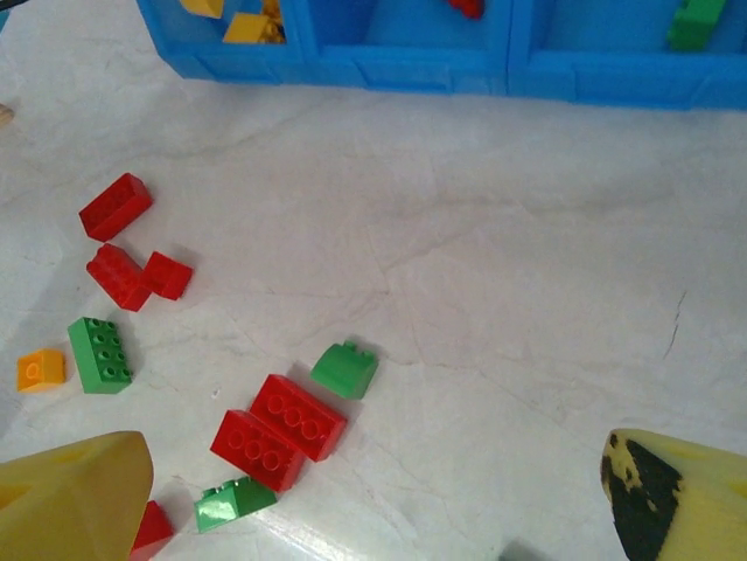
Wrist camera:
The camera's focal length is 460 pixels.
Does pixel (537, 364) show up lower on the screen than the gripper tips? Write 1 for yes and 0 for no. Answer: 0
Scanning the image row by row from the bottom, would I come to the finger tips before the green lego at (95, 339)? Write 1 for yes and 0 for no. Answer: 1
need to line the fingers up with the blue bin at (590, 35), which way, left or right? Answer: Right
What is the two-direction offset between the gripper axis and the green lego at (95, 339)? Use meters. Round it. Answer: Left by 0.23 meters and down by 0.14 meters
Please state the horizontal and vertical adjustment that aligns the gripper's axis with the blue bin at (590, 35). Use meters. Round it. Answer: Right by 0.16 meters and up by 0.09 meters
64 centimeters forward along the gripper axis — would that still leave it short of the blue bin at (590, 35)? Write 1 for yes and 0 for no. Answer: 0
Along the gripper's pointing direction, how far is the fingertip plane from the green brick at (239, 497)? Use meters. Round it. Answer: 0.13 meters
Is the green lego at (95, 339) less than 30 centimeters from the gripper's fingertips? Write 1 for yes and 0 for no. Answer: 0
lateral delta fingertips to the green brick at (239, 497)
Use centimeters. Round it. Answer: Left by 8 centimeters
